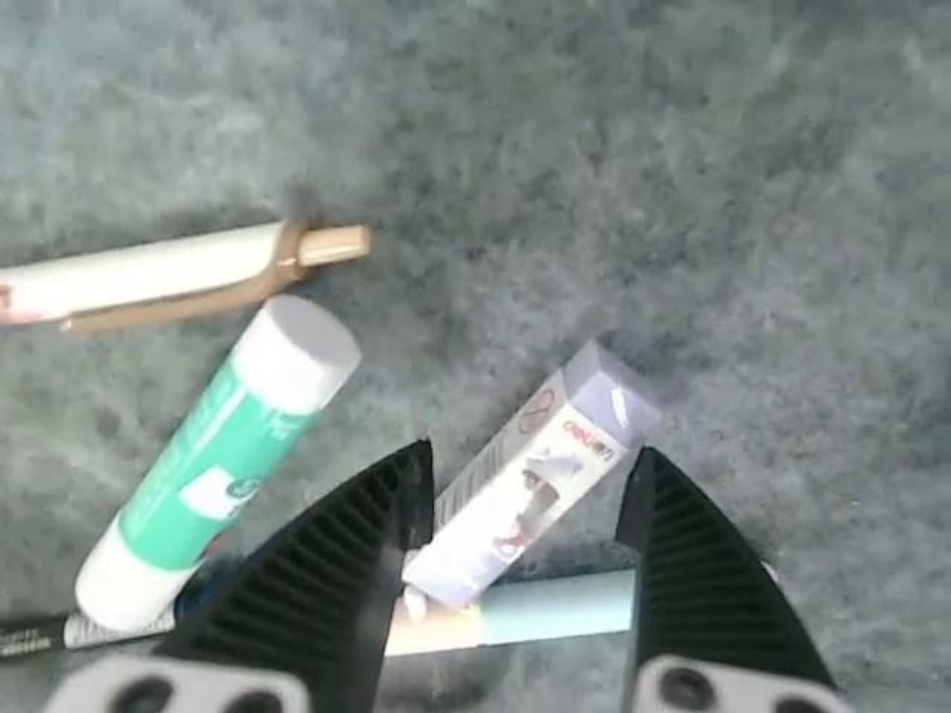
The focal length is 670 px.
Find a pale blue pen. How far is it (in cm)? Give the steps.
Position in the image: (522, 612)
Opposite edges: (507, 584), (514, 642)
Apparent span = sqrt((514 - 507)**2 + (642 - 584)**2) = 58 px
Real span ~ 1.2 cm
Depth = focal length * real span / apparent span = 670 * 1.2 / 58 = 13.9 cm
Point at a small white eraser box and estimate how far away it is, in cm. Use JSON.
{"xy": [534, 477], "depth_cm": 12.4}
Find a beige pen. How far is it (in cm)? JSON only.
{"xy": [164, 275], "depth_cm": 12.0}
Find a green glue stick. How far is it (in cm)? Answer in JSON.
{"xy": [223, 446], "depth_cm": 12.2}
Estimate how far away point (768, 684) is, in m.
0.073
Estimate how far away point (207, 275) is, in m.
0.119
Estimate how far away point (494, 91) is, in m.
0.114
